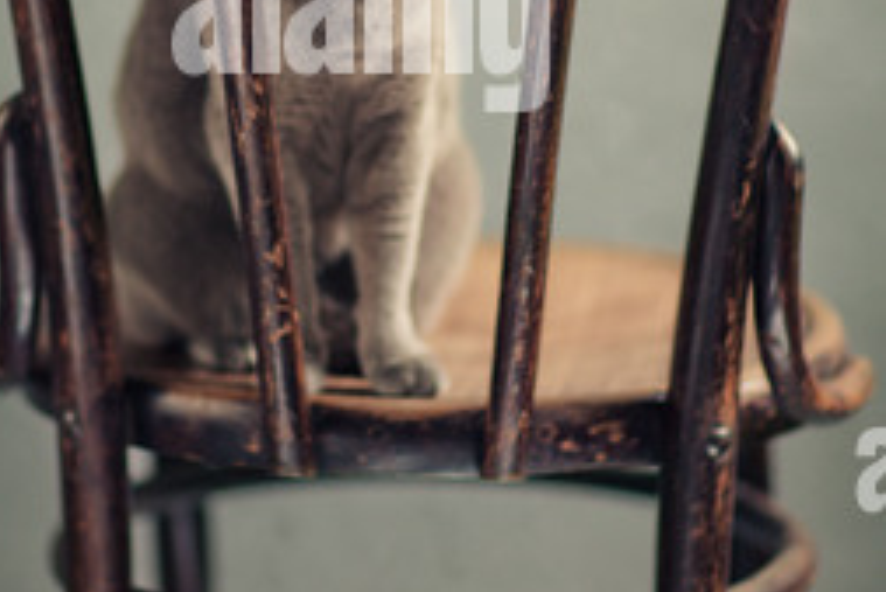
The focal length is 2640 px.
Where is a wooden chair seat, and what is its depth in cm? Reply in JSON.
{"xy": [569, 383], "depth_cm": 122.2}
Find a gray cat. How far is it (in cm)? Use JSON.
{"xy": [355, 124], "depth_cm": 125.1}
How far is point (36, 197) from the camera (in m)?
1.195
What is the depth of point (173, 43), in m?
1.285
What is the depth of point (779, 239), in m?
1.164
